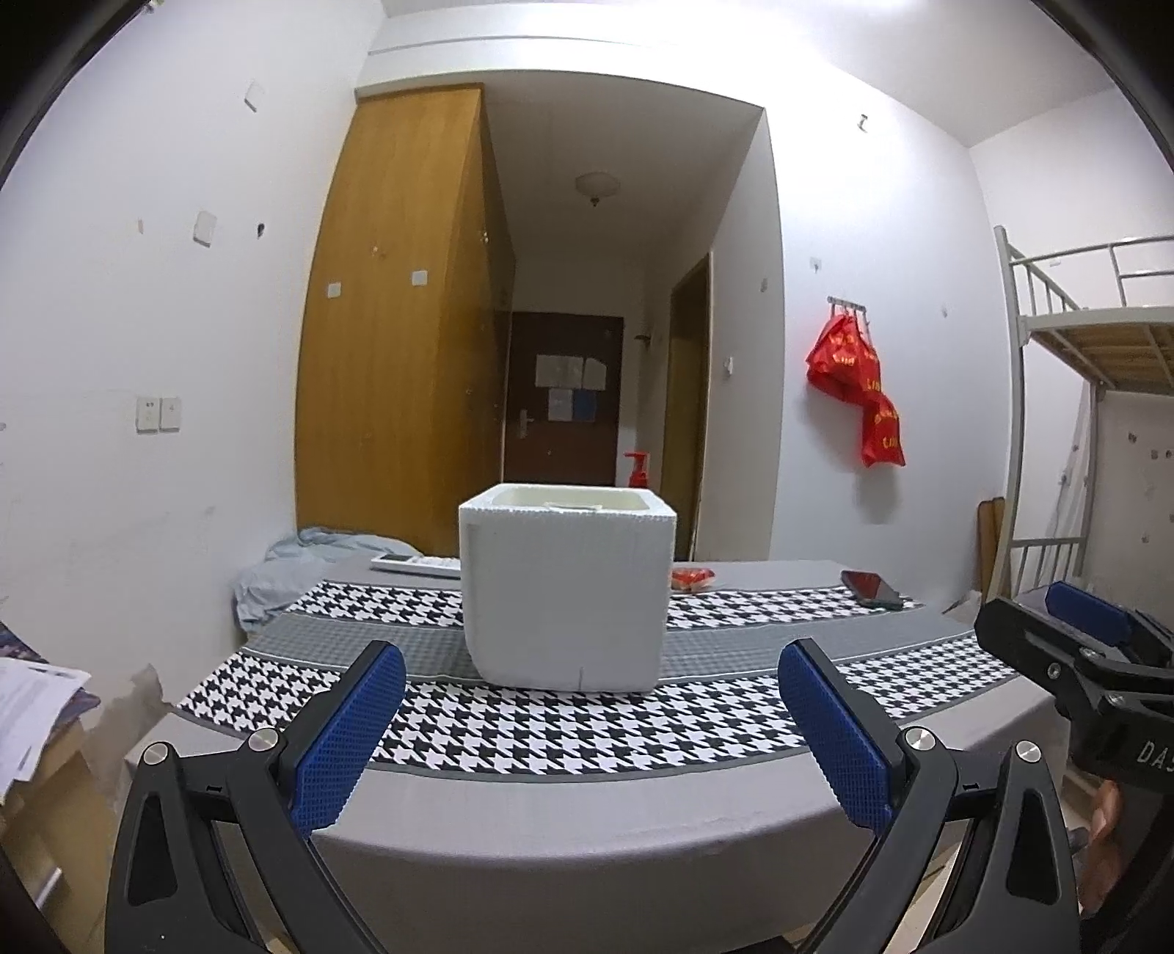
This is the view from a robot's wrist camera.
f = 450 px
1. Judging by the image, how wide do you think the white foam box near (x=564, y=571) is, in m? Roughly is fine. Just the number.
0.17
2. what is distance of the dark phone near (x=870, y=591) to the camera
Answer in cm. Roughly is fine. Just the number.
62
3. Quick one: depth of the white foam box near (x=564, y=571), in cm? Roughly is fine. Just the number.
35
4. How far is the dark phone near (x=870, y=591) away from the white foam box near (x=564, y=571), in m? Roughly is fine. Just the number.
0.54
